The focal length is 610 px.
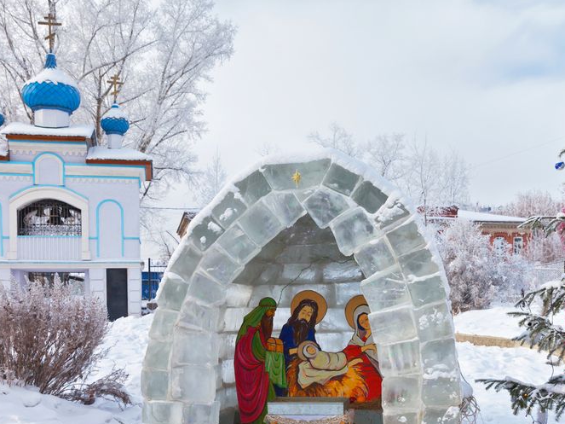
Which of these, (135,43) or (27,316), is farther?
(135,43)

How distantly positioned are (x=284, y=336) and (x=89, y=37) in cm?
1987

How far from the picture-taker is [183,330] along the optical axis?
5.66 metres

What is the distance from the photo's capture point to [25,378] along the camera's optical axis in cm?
661

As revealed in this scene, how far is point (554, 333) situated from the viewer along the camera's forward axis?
17.2 ft

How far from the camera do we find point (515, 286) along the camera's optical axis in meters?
20.3

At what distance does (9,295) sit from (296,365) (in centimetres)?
333

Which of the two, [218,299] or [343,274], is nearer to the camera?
[218,299]

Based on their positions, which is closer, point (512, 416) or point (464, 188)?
point (512, 416)

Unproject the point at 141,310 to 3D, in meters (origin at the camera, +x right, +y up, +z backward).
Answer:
(-4.33, -3.02, -18.89)

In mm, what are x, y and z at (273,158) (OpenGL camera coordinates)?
(-78, 492, -5565)

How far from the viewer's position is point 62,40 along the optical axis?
2328 cm

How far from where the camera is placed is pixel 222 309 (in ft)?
19.5

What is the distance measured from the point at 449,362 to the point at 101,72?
21.3 m

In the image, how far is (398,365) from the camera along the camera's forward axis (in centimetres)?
521

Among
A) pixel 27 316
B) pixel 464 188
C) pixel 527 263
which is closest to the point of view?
pixel 27 316

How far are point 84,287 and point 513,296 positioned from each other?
13302 millimetres

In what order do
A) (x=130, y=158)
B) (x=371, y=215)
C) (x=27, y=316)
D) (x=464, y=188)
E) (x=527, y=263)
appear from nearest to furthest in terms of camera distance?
1. (x=371, y=215)
2. (x=27, y=316)
3. (x=130, y=158)
4. (x=527, y=263)
5. (x=464, y=188)

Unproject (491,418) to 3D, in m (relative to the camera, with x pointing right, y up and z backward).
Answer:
(2.42, -2.39, -7.05)

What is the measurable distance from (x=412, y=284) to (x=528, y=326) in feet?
3.68

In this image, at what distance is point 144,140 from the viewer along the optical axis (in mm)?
23591

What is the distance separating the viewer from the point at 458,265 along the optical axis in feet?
62.1

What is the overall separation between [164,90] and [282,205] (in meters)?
19.5
